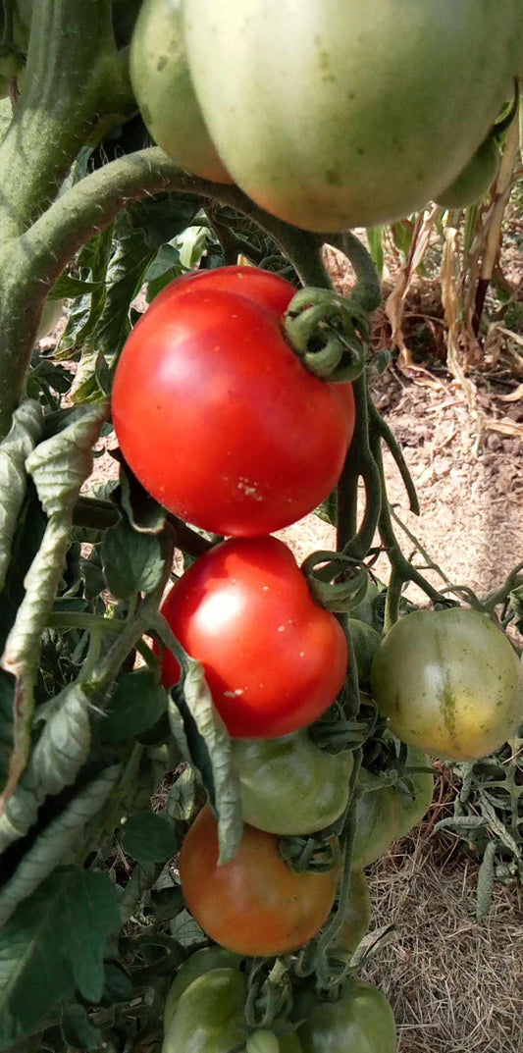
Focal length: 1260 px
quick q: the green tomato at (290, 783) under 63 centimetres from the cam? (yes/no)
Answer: Yes
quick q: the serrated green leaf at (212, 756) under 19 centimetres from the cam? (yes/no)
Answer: No
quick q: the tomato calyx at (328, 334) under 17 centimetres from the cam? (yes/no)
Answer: No
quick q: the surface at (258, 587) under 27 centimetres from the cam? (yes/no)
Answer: No
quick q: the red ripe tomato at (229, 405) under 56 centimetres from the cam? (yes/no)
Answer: Yes
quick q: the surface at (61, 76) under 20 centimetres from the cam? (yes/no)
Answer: No
